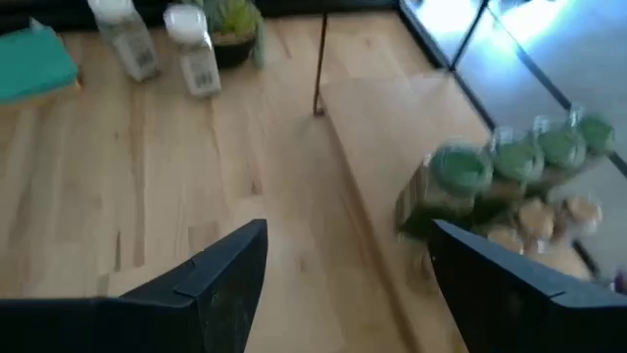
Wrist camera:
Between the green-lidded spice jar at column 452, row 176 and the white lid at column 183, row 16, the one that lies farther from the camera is the white lid.
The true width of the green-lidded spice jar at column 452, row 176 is 5.4 centimeters.
